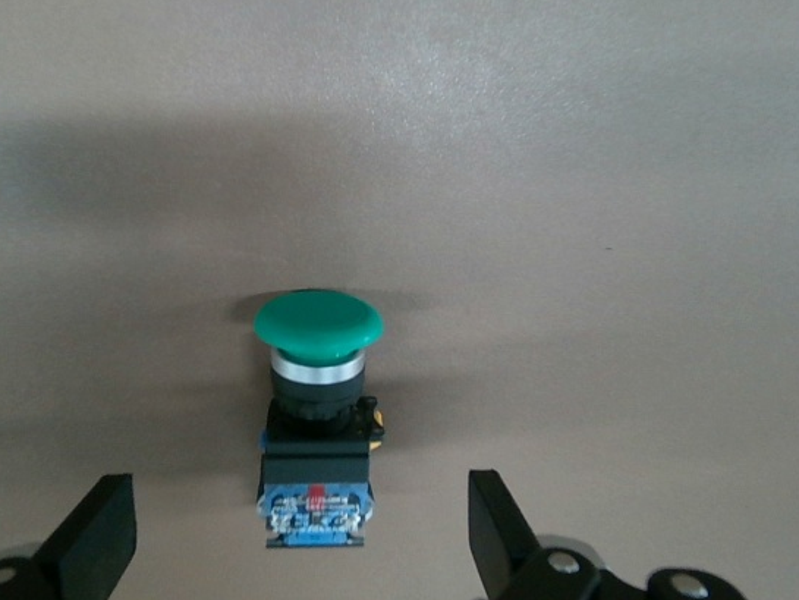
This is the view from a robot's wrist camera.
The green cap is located 1.8 inches from the end effector's fingertips.
